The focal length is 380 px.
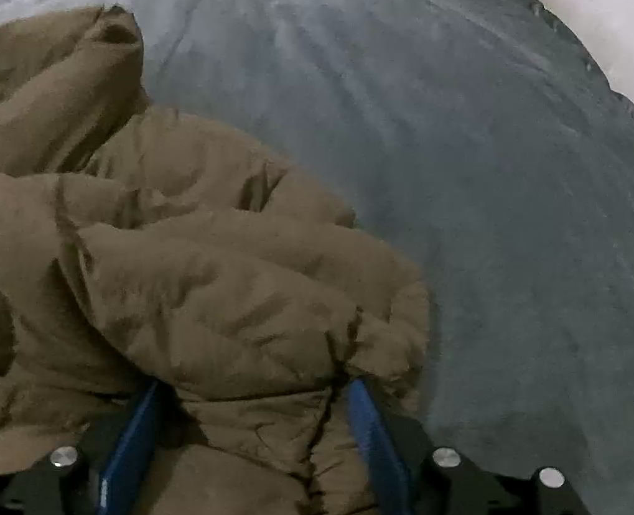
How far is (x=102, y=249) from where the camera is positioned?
100mm

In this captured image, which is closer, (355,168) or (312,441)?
(312,441)

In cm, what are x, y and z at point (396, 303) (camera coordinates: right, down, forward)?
(2.9, 1.6, 13.6)

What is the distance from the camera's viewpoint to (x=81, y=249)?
0.10 meters

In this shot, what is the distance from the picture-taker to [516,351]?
0.19 m

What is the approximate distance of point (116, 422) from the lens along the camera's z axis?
0.08 metres

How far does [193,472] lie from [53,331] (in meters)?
0.06

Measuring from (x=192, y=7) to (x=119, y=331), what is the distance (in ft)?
1.35

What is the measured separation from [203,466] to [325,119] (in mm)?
235

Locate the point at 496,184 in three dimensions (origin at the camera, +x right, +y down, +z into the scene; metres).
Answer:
(0.139, -0.057, 0.269)

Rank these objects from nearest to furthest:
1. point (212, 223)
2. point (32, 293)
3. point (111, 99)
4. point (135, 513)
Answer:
1. point (135, 513)
2. point (32, 293)
3. point (212, 223)
4. point (111, 99)

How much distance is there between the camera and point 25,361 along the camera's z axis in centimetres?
9.4

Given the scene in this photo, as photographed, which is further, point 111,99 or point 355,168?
point 355,168

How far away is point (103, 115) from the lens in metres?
0.17

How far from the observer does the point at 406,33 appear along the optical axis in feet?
1.39

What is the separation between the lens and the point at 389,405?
0.10 meters

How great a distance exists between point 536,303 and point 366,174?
0.13 m

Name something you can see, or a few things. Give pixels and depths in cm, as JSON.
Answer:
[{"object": "bed cover", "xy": [472, 184], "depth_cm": 25.9}]
